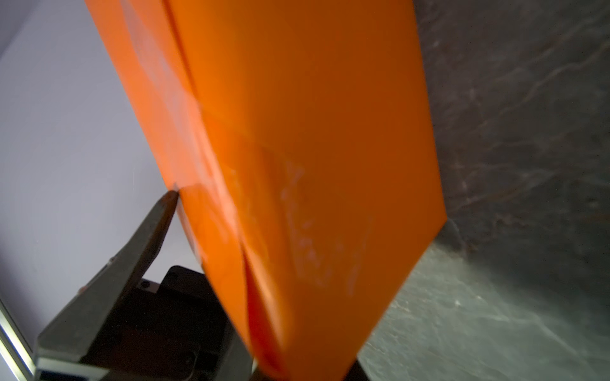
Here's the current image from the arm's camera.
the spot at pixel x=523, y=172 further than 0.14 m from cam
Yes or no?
No
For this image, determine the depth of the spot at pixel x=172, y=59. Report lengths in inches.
Around 1.8 in
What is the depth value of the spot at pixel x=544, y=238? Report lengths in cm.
Around 6.9 cm
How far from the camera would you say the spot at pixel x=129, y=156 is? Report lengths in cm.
Around 56.0 cm
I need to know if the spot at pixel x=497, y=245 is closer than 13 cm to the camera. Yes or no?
Yes
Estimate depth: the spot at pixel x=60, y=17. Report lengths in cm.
Around 48.5 cm
